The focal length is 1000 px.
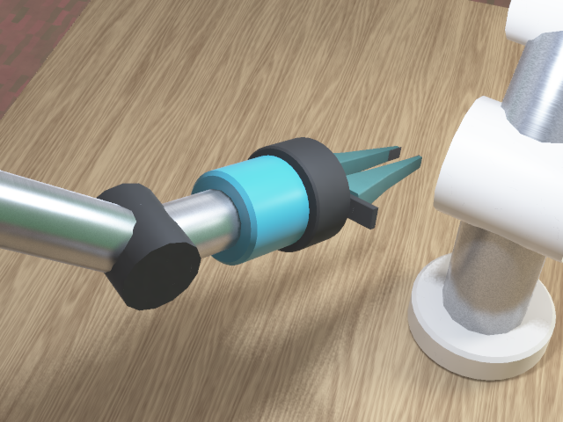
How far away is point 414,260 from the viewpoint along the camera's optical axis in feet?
3.41

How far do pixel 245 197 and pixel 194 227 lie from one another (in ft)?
0.14

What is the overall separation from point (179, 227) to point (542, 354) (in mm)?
465

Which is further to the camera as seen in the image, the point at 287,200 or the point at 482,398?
the point at 482,398

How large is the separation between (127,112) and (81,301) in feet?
0.95

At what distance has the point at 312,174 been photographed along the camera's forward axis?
69.5 cm

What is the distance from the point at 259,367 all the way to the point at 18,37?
2049 mm

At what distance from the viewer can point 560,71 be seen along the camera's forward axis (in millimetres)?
789

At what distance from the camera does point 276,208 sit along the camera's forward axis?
2.208 feet

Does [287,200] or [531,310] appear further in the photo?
[531,310]

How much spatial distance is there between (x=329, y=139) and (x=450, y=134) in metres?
0.15

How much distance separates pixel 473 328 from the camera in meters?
0.93

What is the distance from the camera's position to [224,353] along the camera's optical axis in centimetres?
94.3

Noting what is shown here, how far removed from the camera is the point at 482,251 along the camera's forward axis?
862 mm

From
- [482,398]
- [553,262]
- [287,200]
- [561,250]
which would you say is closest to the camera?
[287,200]

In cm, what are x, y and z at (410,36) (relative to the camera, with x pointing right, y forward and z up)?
(17.0, 131.7, 23.1)

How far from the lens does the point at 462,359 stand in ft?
3.01

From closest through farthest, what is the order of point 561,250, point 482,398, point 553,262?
point 561,250 < point 482,398 < point 553,262

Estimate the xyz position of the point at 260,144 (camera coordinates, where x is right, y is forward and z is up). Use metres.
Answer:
(-0.024, 1.152, 0.077)

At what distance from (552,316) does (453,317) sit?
0.10m

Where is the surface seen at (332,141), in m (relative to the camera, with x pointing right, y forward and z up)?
(0.060, 1.163, 0.082)

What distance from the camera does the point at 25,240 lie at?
1.848ft

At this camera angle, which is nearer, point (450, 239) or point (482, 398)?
point (482, 398)
